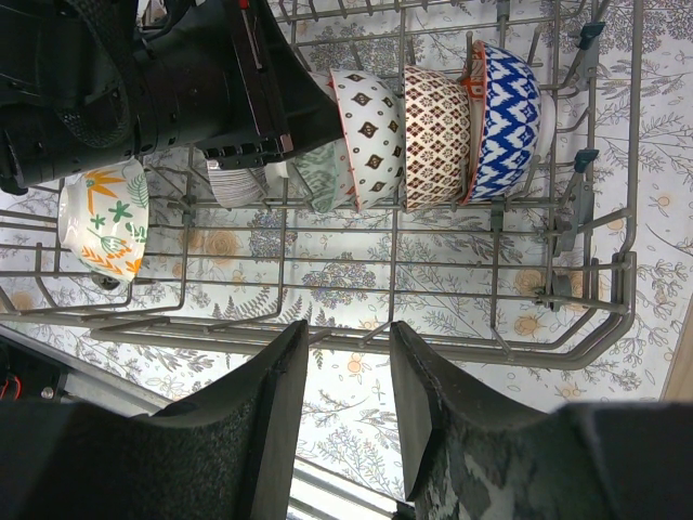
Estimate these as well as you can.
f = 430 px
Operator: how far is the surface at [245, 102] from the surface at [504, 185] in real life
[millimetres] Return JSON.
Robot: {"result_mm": 180}
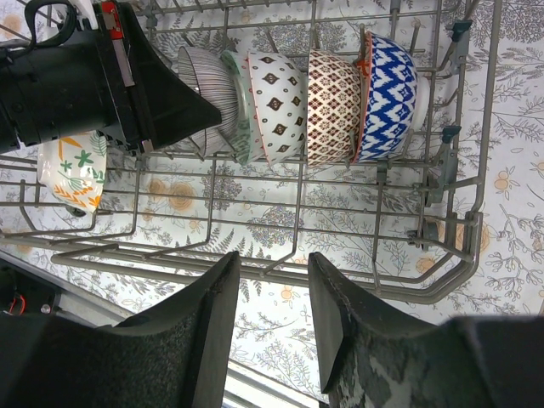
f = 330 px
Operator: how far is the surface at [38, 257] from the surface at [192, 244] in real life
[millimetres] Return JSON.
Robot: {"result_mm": 292}
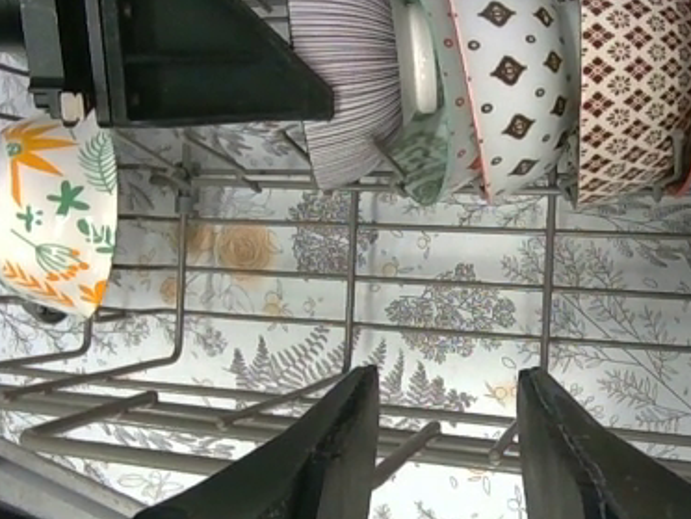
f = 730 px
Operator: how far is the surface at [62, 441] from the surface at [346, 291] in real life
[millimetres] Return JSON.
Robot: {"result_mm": 218}
